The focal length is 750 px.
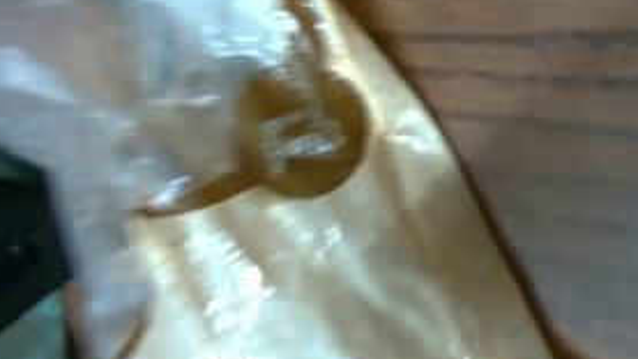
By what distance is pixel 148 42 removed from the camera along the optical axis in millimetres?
134

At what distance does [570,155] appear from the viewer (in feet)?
0.368

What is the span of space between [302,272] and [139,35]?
49 millimetres

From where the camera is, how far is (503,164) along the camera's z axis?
121 mm

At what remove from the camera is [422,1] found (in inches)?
4.62

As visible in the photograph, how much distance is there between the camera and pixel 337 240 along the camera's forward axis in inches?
4.96

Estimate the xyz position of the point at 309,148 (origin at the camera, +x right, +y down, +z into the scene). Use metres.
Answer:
(-0.001, -0.005, 0.125)

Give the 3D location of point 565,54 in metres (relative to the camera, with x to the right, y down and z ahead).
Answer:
(0.036, -0.018, 0.105)

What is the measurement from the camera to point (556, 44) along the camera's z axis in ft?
0.345

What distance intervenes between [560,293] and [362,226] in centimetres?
3.6

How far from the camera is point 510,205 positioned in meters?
0.124

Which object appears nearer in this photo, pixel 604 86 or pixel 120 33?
pixel 604 86

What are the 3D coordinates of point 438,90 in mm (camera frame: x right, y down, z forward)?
(20, -15, 123)

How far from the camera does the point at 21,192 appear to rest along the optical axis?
0.642 feet

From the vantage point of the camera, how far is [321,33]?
0.404ft

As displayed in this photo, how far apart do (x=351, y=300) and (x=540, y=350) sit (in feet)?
0.117

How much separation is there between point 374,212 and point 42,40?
6.5 centimetres

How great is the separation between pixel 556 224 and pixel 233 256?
54 millimetres

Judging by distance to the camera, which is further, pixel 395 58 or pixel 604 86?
pixel 395 58
